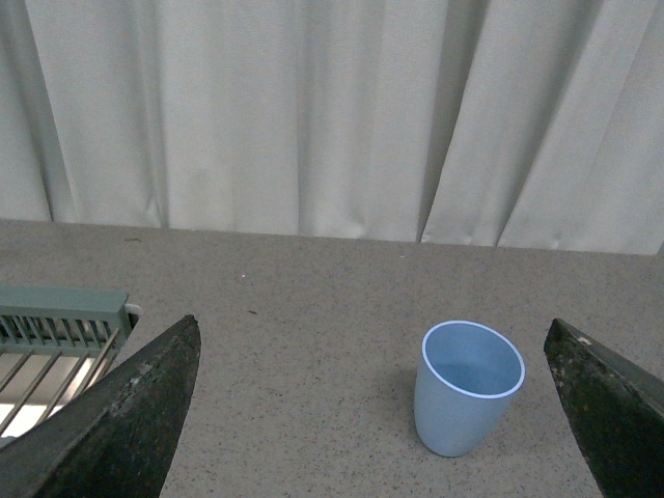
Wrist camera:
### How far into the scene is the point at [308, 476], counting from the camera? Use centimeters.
34.2 cm

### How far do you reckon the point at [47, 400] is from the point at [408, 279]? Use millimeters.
448 mm

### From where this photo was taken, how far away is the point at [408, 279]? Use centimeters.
58.1 cm

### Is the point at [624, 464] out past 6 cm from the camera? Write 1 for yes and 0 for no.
1

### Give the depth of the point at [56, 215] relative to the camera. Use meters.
0.664 m

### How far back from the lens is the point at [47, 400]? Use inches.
16.8 in

